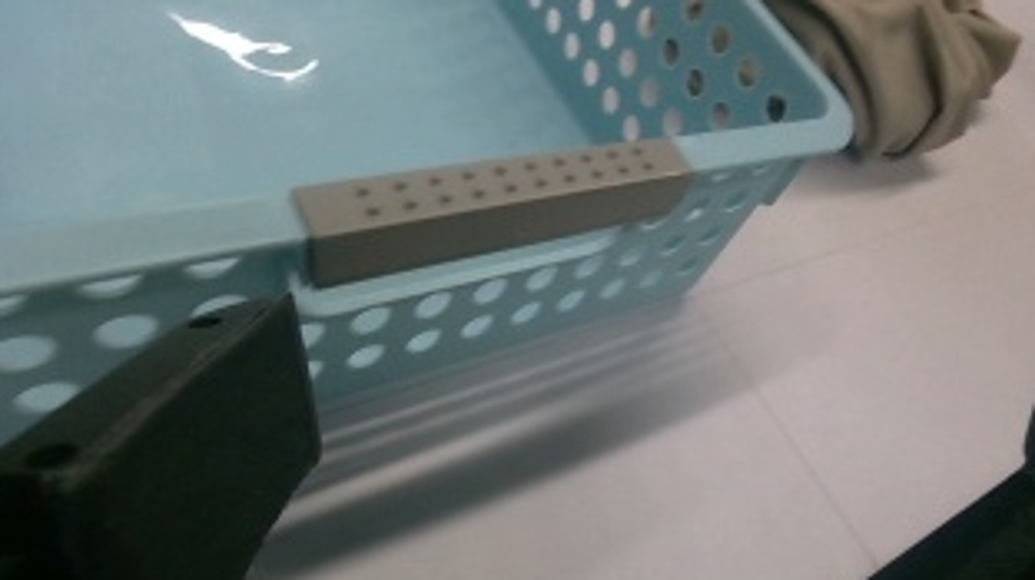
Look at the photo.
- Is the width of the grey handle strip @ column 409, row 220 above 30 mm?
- no
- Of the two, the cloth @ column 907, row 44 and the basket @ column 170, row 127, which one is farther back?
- the cloth
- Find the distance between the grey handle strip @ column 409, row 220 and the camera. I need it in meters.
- 0.119 m
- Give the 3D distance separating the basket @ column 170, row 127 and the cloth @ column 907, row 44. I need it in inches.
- 10.6 in
